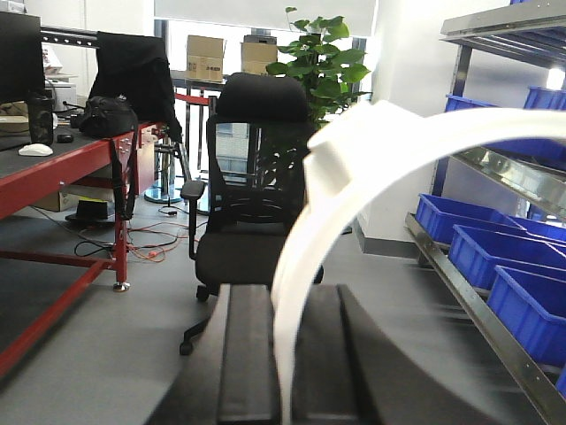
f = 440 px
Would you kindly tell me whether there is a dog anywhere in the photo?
No, there is no dog in the photo.
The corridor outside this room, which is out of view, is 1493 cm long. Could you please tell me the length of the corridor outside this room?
The corridor outside this room is 1493 cm long.
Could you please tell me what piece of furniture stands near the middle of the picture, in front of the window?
It is a black office chair with a headrest.
How far away from the viewer does the steel shelf seen at (478, 302) sit? Reply in plain English.
The depth is 1.6 m.
Out of the point at (100, 287) and the point seen at (354, 155), which one is the farther away? Reply in plain English.
The point at (100, 287), I'd say.
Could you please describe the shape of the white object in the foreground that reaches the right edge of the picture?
A curved arc
Now find how far the point at (419, 312) is from the point seen at (354, 155). Reply in plain English.
That's roughly 2.2 m.
